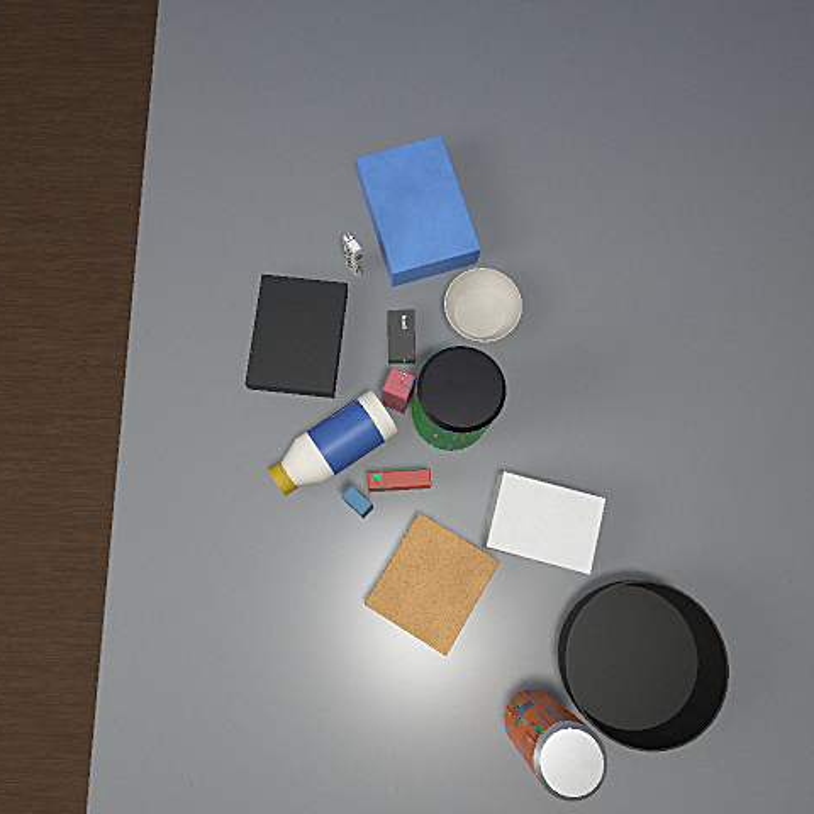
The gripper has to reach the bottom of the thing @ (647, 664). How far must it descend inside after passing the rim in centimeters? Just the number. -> 4.6
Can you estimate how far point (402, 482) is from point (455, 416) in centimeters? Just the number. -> 10.1
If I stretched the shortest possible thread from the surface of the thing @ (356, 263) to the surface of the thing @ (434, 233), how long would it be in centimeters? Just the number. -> 2.4
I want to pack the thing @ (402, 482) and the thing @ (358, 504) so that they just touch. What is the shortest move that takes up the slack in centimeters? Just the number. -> 0.8
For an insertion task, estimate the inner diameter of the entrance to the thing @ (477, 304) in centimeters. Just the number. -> 7.3
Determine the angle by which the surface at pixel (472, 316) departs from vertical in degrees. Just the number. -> 90
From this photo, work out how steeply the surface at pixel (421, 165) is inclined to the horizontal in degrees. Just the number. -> 0
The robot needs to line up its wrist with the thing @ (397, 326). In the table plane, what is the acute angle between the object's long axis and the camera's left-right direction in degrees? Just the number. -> 89
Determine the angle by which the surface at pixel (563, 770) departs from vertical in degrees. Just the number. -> 90
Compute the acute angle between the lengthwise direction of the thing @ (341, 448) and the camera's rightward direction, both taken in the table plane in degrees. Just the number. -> 34
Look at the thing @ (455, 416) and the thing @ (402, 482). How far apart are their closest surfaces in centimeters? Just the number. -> 2.4
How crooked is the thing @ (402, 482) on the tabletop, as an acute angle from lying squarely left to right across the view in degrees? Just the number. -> 4
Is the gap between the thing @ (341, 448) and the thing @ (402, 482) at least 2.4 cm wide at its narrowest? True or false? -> False
